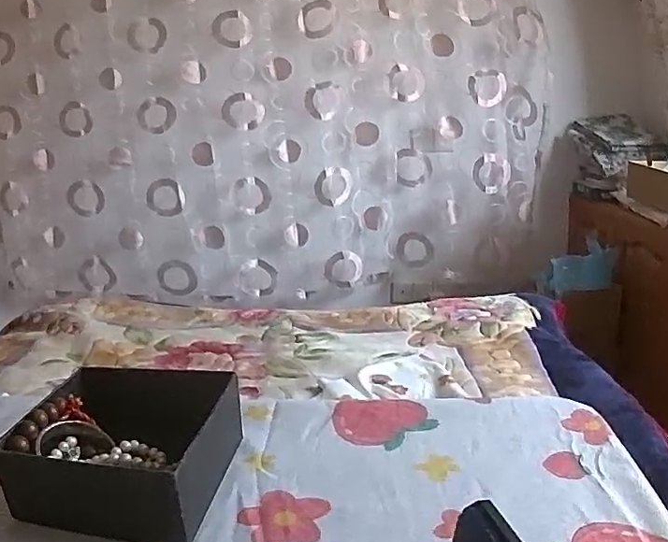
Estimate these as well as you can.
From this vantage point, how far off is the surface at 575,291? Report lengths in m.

approximately 1.80 metres

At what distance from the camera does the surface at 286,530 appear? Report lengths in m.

approximately 0.31 metres

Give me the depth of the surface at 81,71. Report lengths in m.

approximately 2.00 metres

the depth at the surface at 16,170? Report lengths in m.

approximately 2.07 metres

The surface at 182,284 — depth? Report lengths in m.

approximately 2.24 metres

